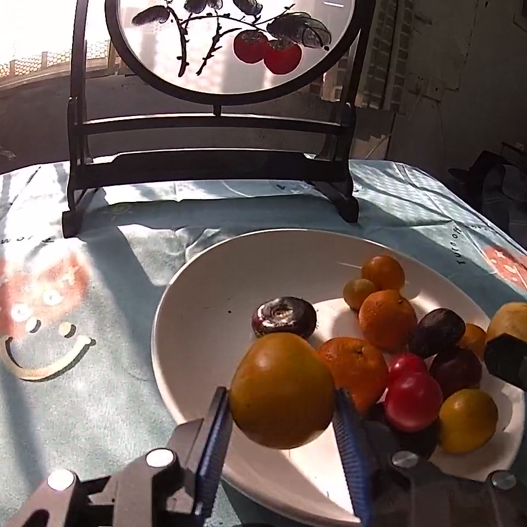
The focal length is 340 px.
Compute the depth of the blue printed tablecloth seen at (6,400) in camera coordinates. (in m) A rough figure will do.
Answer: 0.16
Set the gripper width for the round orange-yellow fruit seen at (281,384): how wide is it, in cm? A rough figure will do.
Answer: 4
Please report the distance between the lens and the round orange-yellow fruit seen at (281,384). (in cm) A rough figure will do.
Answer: 11
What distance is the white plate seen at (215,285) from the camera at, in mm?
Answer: 249
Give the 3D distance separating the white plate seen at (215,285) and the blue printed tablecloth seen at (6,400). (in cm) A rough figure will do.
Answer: 17
